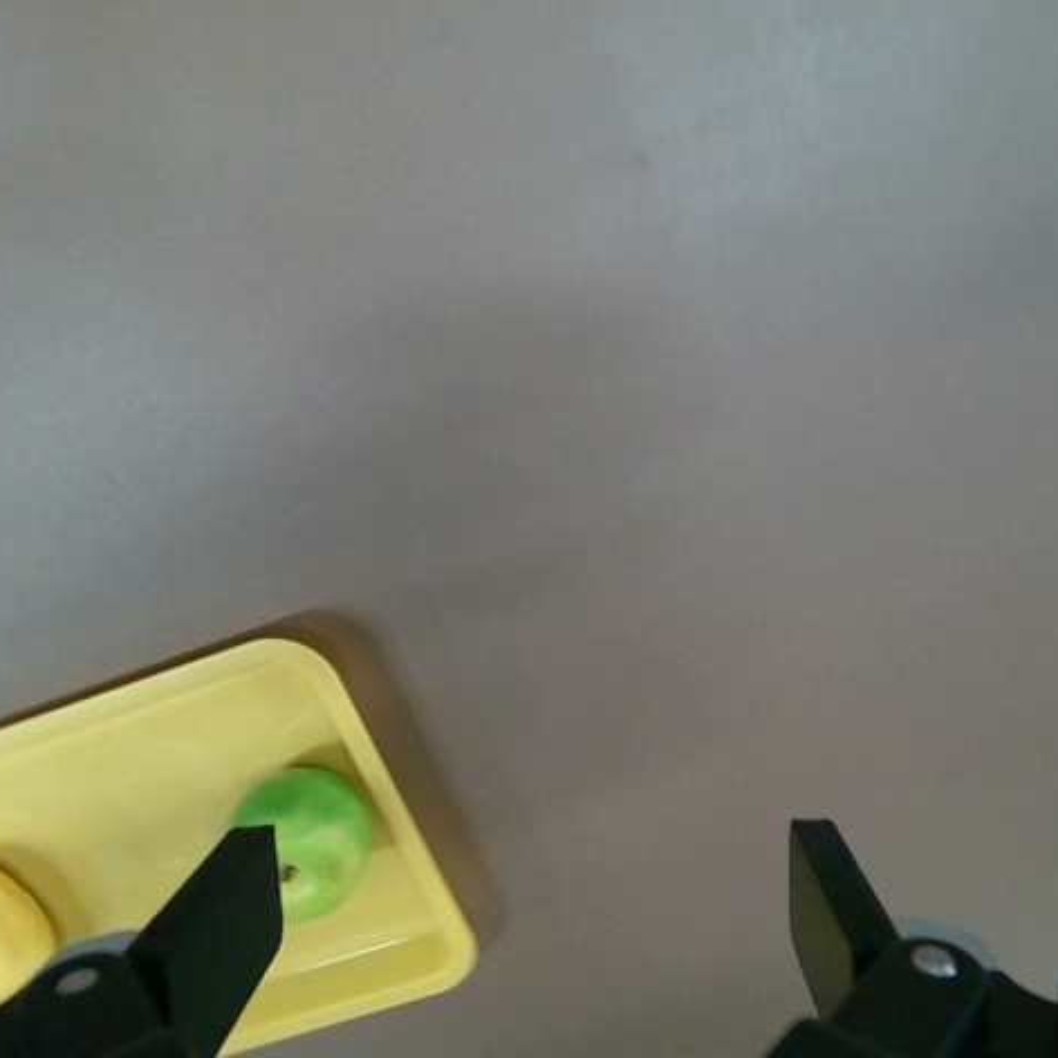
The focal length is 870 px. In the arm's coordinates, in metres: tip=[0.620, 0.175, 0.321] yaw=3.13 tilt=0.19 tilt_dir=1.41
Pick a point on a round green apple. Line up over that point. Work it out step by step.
Round green apple: at (314, 812)
Spot straight below the gripper: (583, 452)
Error right in the image ≈ -0.152 m
Error up in the image ≈ -0.193 m
Image right, in the arm's axes = (cos(yaw), sin(yaw)) = (cos(3.13), sin(3.13)) = (-1.000, 0.012)
Image up, in the arm's axes = (-sin(yaw), cos(yaw)) = (-0.012, -1.000)
Move = error right · image right + error up · image up = -0.152 · (-1.000, 0.012) + (-0.193) · (-0.012, -1.000) = (0.154, 0.191) m
Target = tip + move = (0.620, 0.175) + (0.154, 0.191) = (0.774, 0.366) m
Distance to move = √(0.154² + 0.191²) = 0.245 m
Lined up to begin with (within 0.02 m)? 0.245 ≥ 0.02, so no
